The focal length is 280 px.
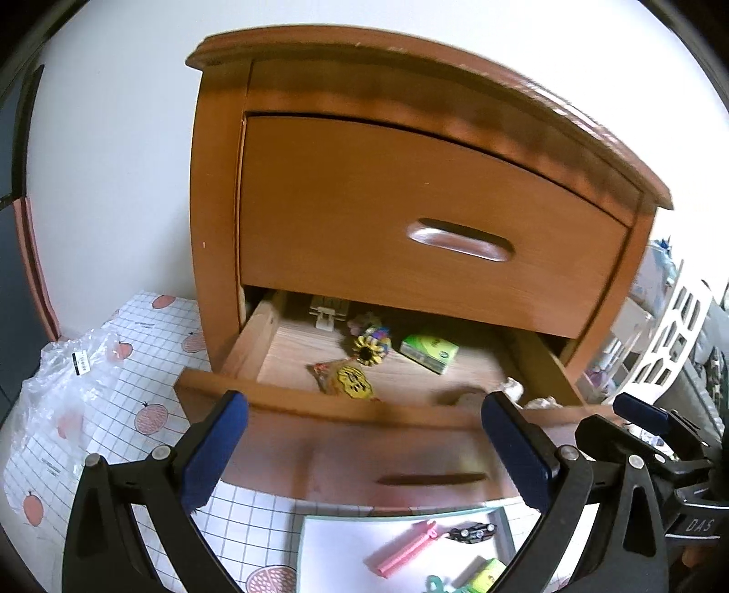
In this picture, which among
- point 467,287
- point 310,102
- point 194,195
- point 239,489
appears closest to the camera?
point 310,102

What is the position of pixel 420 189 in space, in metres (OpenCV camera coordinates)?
(0.043, -0.094, 0.193)

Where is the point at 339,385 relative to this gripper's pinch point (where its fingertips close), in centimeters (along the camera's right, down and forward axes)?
(-2.3, 3.2, 12.8)

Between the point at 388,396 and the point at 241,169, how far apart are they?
0.261 metres

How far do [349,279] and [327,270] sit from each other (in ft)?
0.067

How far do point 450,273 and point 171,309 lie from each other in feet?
2.259

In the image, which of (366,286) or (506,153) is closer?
(506,153)

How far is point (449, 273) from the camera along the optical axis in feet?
0.754

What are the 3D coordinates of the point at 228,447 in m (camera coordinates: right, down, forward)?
(-0.050, 0.049, 0.086)

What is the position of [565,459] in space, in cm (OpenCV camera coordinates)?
(6.0, 4.3, 5.9)

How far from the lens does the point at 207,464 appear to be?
7.0 centimetres

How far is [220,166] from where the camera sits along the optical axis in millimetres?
176

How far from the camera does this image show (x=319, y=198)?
0.199 meters

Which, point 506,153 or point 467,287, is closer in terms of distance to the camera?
point 506,153

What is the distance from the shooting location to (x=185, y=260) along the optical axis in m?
0.615

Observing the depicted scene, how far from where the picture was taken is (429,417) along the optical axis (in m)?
0.153

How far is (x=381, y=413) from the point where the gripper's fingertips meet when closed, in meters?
0.031

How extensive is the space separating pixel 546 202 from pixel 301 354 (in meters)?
0.301

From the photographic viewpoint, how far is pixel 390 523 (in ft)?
1.004

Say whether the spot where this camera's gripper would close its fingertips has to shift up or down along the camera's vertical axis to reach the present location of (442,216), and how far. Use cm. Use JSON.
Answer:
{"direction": "up", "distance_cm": 11.1}

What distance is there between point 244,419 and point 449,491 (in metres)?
0.200

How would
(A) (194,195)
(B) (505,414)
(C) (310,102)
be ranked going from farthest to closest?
(A) (194,195), (C) (310,102), (B) (505,414)

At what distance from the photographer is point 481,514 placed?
320mm

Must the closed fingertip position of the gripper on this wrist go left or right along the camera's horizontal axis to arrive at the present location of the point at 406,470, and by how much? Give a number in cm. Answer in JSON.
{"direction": "right", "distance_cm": 3.1}

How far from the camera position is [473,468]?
182 mm

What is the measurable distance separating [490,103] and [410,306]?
188 millimetres
